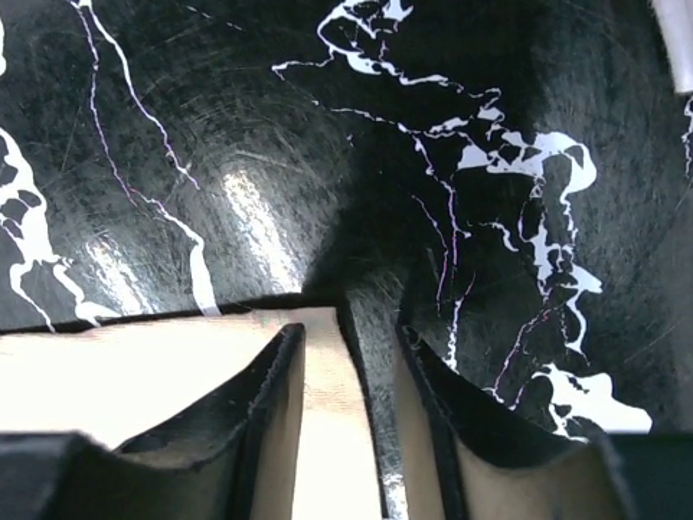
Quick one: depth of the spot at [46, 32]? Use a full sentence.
From where the picture was taken, the spot at [46, 32] is about 5.2 inches away.
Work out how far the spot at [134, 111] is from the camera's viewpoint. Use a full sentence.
The depth of the spot at [134, 111] is 5.4 inches.
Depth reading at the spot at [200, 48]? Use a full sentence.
The camera sees the spot at [200, 48] at a depth of 5.1 inches.
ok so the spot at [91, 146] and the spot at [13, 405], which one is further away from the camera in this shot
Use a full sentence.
Comparing the spot at [91, 146] with the spot at [13, 405], the object at greater depth is the spot at [13, 405].
